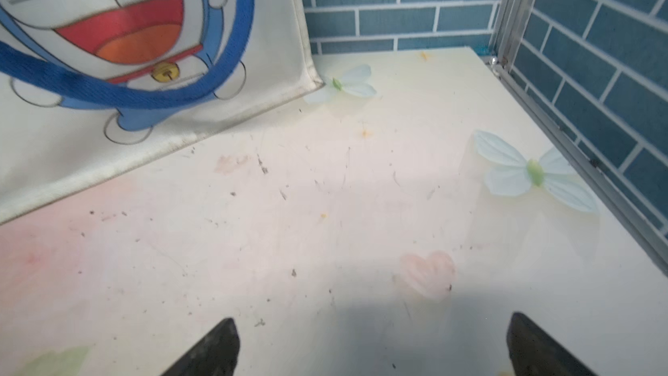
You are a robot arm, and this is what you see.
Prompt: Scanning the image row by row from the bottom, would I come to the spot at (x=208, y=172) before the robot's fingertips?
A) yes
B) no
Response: B) no

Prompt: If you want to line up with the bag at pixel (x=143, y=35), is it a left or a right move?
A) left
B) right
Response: A) left

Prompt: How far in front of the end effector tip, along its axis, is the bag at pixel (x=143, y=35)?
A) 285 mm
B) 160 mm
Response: B) 160 mm

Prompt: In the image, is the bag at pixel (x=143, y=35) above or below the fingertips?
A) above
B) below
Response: A) above

